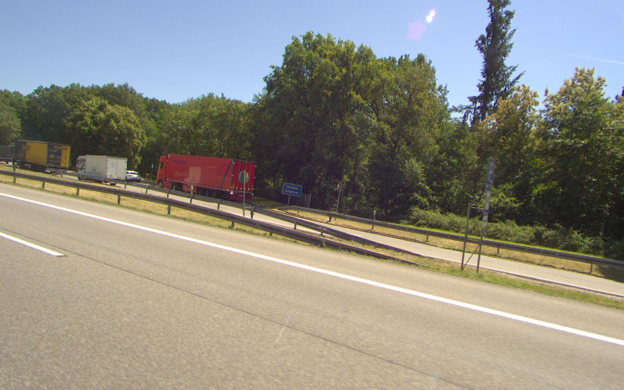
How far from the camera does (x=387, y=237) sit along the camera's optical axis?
22.8 metres

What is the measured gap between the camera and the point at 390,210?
140 feet

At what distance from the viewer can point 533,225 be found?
3070cm

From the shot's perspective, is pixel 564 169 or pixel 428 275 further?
pixel 564 169

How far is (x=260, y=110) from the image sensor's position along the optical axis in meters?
47.3

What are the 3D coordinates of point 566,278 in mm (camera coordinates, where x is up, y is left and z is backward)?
(-2987, -9436, -13649)

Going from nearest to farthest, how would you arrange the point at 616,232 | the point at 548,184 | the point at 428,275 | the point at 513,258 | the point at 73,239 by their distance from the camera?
the point at 73,239, the point at 428,275, the point at 513,258, the point at 616,232, the point at 548,184

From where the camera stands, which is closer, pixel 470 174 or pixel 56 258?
pixel 56 258

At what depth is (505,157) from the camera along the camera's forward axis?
3788 centimetres

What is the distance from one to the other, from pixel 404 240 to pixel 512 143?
79.1 ft

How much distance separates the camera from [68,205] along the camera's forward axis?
16.8 metres

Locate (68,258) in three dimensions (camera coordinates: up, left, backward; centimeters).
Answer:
(-104, 413, -679)

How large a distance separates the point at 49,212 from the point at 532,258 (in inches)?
866

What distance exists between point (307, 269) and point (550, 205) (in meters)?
29.7

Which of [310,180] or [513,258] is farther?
[310,180]

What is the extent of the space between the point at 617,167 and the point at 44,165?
207 ft

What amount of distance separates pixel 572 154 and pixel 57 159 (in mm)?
58279

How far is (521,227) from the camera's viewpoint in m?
28.4

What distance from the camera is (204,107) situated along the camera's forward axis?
179 ft

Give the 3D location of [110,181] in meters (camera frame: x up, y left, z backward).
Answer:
(1.22, 19.59, -38.87)

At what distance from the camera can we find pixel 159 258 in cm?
768

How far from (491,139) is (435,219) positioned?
13447mm

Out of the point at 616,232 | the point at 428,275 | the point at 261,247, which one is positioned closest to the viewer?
the point at 428,275
